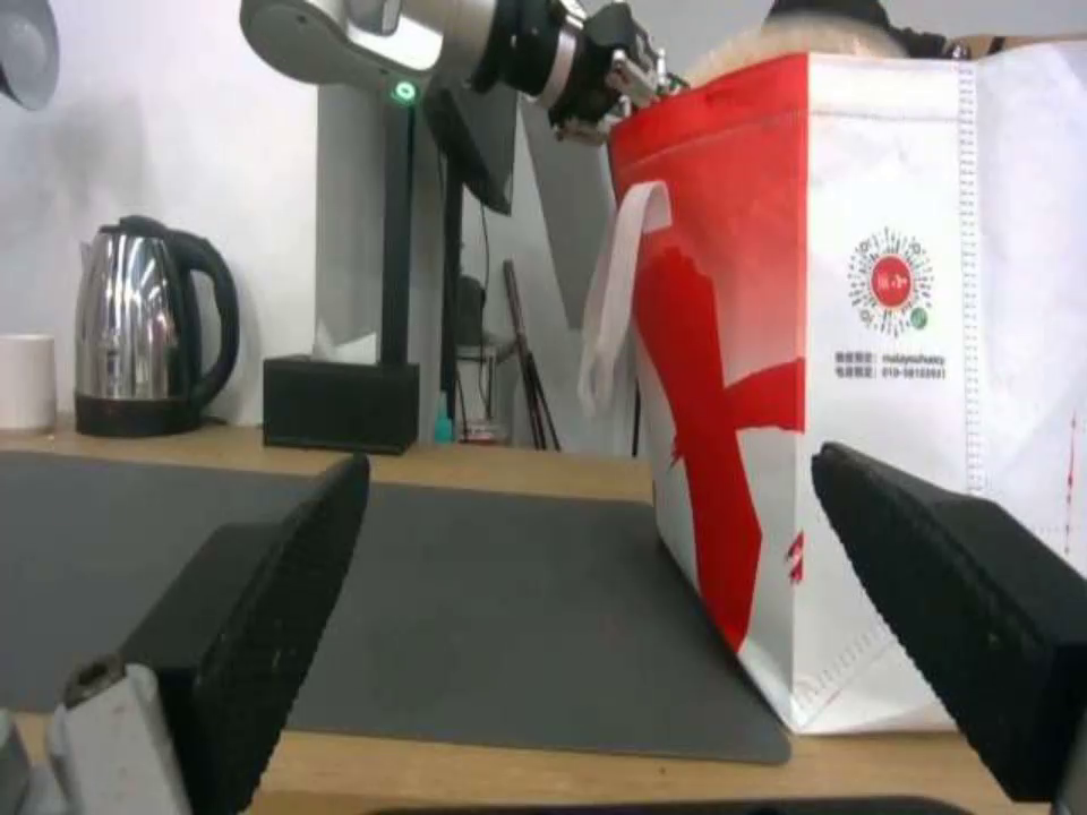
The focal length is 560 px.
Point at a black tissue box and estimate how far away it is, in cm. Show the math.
Location: (330, 405)
Edge pixels: (264, 399), (417, 410)
Apparent size = √((417 − 264)² + (410 − 399)²) = 153 px
Real size ≈ 21.4 cm
Depth = focal length × real size ÷ apparent size = 560 × 21.4 ÷ 153 = 78.3 cm
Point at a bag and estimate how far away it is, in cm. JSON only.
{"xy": [844, 258], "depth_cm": 29.8}
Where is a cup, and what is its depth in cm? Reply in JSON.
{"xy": [28, 363], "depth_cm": 72.1}
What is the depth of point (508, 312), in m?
3.082
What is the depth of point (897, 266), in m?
0.296
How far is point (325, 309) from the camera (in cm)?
92.5
